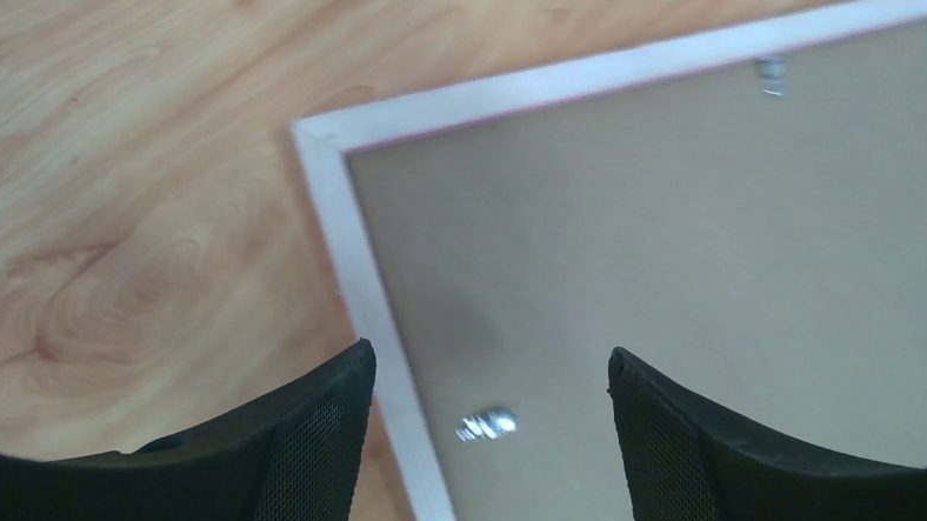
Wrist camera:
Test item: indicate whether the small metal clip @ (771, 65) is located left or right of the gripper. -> right
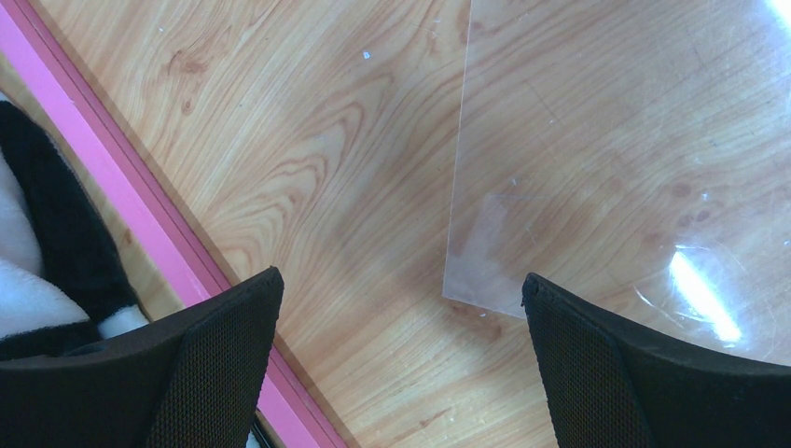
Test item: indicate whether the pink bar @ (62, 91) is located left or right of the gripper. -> left
